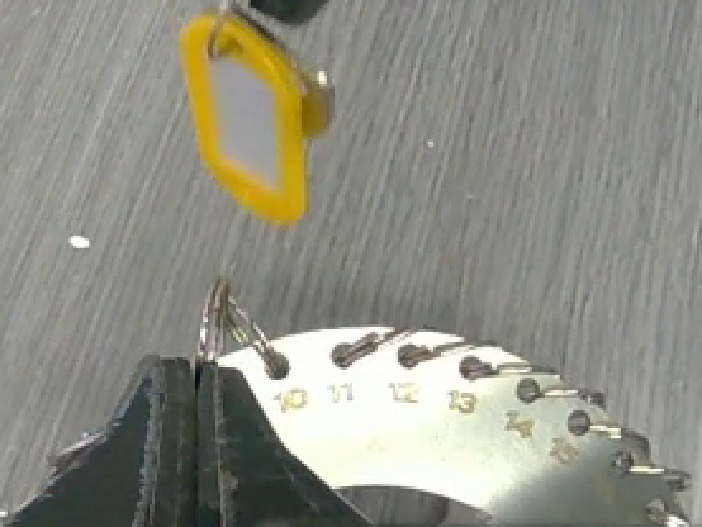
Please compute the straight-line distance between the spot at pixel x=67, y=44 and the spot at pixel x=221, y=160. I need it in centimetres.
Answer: They're about 13.9 centimetres apart.
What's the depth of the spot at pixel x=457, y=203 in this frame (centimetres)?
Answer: That's 26.0 centimetres.
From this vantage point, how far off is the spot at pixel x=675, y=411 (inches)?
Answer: Close to 9.3 inches.
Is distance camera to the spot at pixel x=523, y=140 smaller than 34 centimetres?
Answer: Yes
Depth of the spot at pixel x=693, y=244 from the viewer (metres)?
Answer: Maybe 0.253 metres.
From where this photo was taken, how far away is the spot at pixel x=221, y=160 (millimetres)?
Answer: 171 millimetres, roughly.
